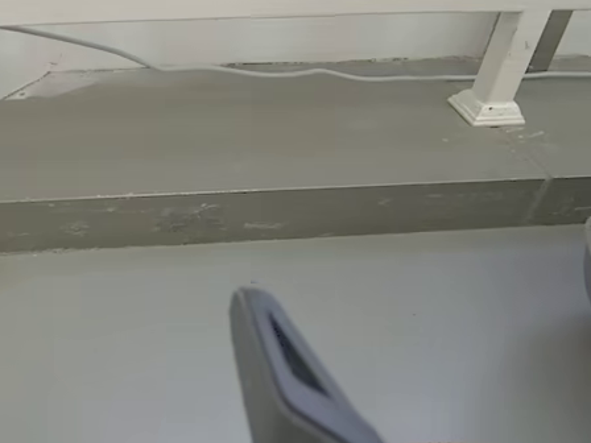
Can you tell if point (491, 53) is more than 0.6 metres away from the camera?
Yep
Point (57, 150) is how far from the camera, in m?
0.743
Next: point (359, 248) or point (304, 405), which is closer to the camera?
point (304, 405)
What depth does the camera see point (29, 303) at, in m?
0.629
